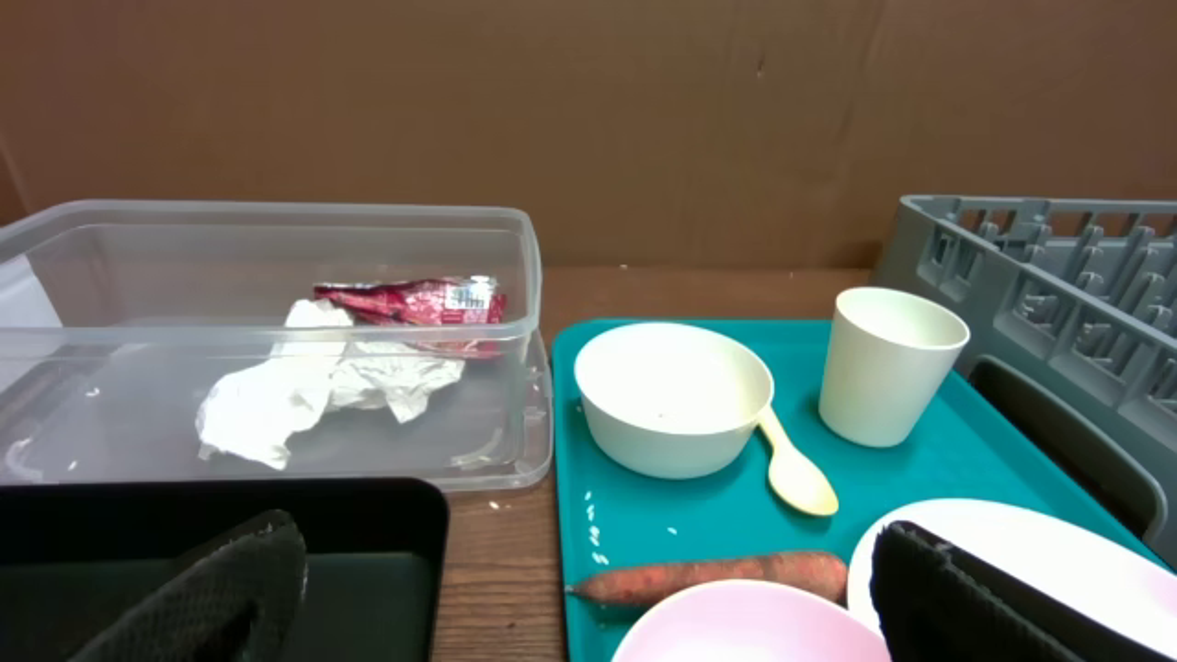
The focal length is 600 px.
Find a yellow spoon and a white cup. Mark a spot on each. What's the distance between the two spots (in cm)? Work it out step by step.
Yellow spoon: pixel (799, 480), depth ≈ 33.8 cm
White cup: pixel (879, 394), depth ≈ 35.6 cm
Difference across the image ≈ 7.2 cm
Depth difference = 35.6 - 33.8 = 1.8 cm
Total distance = √(difference across the image² + depth difference²) = √(7.2² + 1.8²) = 7.4 cm
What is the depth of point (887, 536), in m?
0.09
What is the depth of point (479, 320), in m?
0.44
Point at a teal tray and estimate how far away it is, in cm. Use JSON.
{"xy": [705, 517], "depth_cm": 32.5}
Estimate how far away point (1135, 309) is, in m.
0.55
